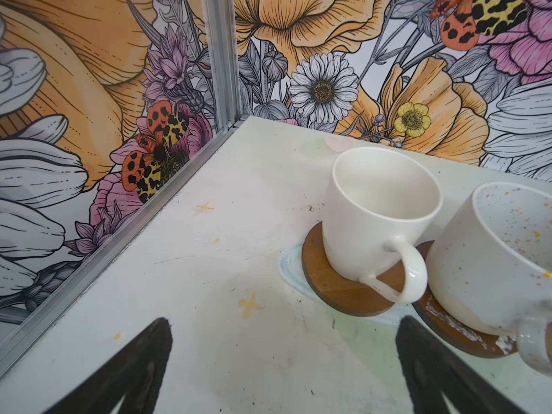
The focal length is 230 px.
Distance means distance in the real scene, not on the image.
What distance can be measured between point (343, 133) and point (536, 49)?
282 mm

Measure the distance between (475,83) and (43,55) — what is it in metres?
0.532

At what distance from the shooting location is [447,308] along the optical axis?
0.659 ft

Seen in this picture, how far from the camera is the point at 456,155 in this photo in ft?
1.359

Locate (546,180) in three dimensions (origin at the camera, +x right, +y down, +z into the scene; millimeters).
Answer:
(476, -43, 386)

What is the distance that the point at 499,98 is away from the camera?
0.339 metres

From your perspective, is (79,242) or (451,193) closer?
(79,242)

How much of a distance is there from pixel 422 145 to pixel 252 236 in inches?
14.49

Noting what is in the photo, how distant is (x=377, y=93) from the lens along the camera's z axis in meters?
0.398

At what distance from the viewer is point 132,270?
0.802 feet

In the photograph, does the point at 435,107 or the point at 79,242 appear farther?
the point at 435,107

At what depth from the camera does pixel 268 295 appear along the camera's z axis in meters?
0.230

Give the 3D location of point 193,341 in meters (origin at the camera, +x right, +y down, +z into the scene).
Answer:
(-0.070, 0.106, 0.204)

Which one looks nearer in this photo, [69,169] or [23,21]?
[23,21]

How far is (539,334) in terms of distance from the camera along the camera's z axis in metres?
0.152

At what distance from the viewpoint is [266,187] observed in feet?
1.091

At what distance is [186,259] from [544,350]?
29.6 centimetres
